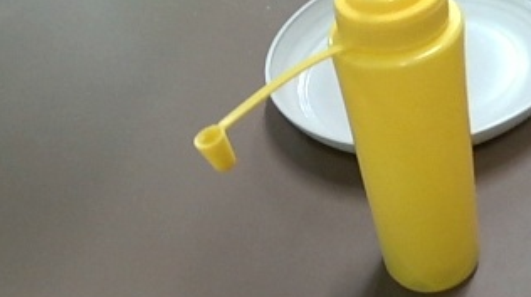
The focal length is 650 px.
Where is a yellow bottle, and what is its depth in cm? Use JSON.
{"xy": [400, 31], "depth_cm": 20.6}
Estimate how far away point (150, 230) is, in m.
0.38
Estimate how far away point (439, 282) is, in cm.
30.1
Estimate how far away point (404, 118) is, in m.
0.23
